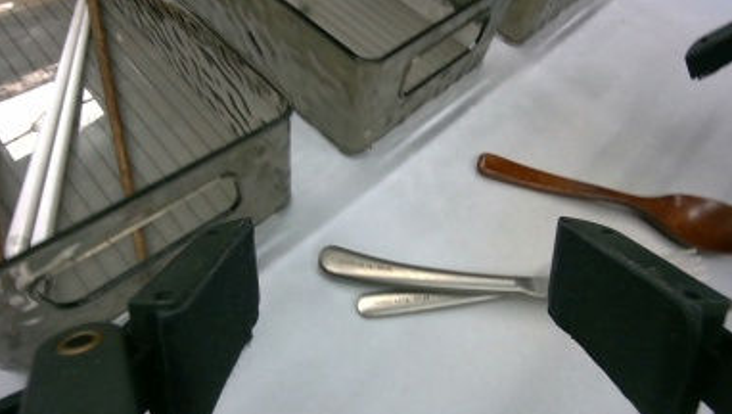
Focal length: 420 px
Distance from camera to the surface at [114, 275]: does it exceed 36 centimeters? no
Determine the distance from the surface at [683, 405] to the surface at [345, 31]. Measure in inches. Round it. approx 12 inches
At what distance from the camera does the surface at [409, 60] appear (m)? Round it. It's about 0.22 meters away.
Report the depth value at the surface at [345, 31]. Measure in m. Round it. About 0.32 meters.
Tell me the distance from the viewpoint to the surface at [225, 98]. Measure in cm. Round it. 24 centimeters or so.
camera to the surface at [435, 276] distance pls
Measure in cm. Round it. 22 centimeters.
